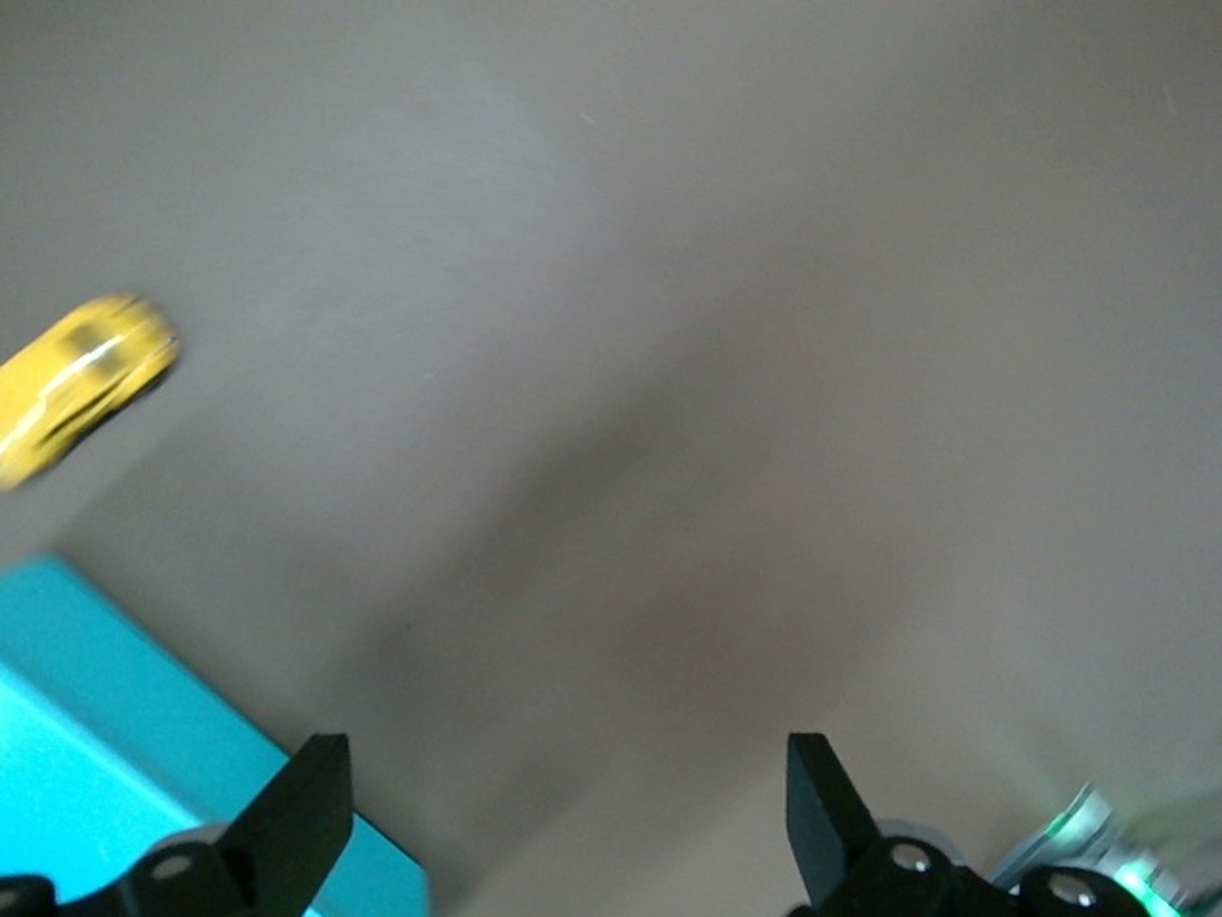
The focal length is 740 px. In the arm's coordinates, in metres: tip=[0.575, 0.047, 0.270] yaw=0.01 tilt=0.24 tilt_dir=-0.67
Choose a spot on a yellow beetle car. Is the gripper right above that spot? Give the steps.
Yellow beetle car: at (111, 344)
Where the gripper would land: (510, 466)
Error right in the picture ≈ -0.193 m
Error up in the picture ≈ 0.078 m
Picture right, in the arm's axes = (cos(yaw), sin(yaw)) = (cos(0.01), sin(0.01)) = (1.000, 0.010)
Picture up, in the arm's axes = (-sin(yaw), cos(yaw)) = (-0.010, 1.000)
Move = error right × picture right + error up × picture up = -0.193 × (1.000, 0.010) + 0.078 × (-0.010, 1.000) = (-0.194, 0.076) m
Goal = tip + move = (0.575, 0.047) + (-0.194, 0.076) = (0.381, 0.123) m
Length of the move = √((-0.194)² + 0.076²) = 0.208 m
Lined up (within 0.02 m)? 0.208 ≥ 0.02, so no
